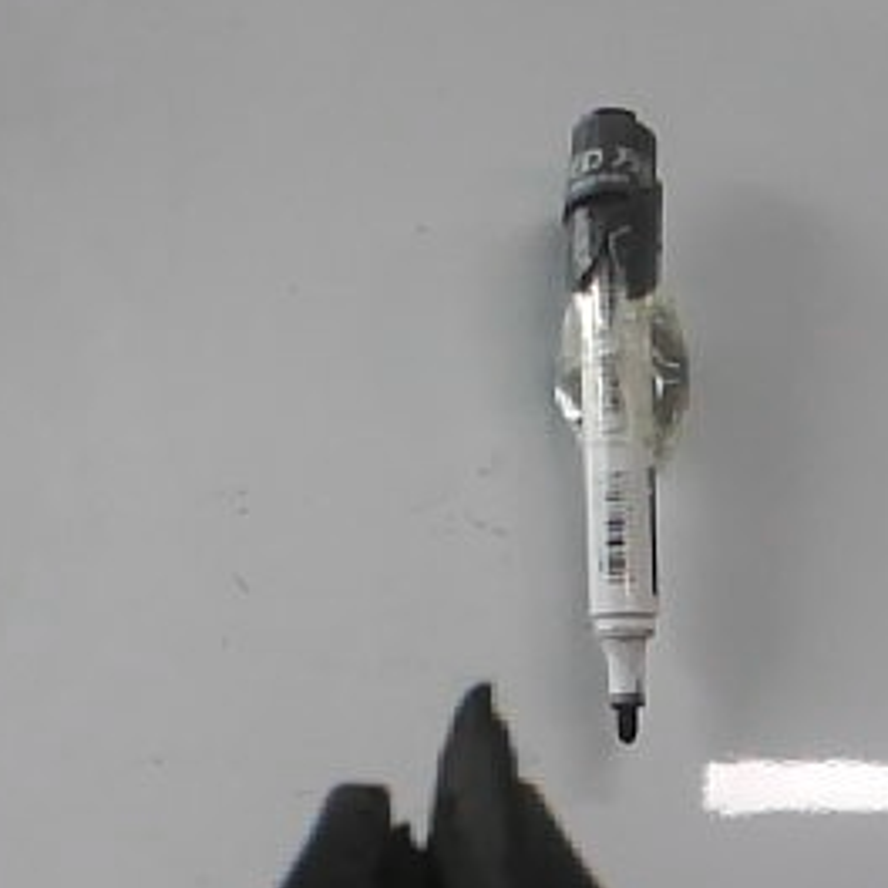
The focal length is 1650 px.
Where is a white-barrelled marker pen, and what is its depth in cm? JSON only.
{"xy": [617, 428], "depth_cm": 34.3}
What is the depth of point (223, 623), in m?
0.37
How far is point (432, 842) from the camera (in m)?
0.12
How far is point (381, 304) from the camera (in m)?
0.39
